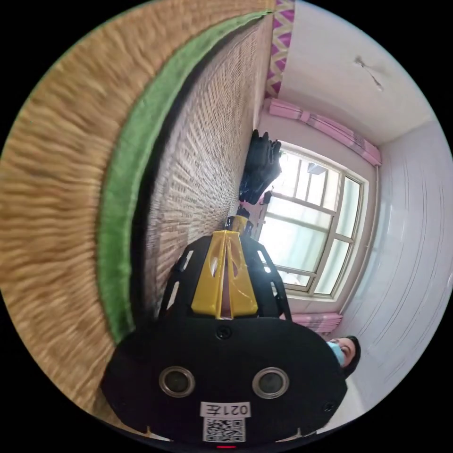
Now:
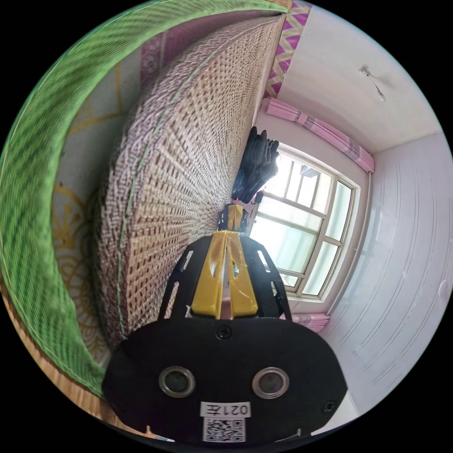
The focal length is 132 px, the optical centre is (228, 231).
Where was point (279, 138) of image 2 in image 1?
[283, 137]
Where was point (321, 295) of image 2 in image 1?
[333, 294]
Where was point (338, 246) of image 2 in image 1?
[349, 243]
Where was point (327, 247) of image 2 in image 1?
[338, 245]
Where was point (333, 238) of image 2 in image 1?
[344, 235]
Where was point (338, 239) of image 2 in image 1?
[349, 235]
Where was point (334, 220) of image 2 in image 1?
[344, 216]
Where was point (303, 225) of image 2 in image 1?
[314, 224]
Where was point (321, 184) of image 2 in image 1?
[329, 181]
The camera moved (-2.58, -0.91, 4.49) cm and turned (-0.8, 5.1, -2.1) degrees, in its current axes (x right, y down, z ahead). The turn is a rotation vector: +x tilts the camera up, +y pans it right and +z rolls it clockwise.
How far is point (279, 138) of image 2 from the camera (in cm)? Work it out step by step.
In image 1: (283, 137)
Lens distortion: too large to triangulate
Estimated depth ≈ 176.5 cm
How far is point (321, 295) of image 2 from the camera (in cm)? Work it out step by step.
In image 1: (333, 294)
Lens distortion: too large to triangulate
Estimated depth ≈ 250.7 cm
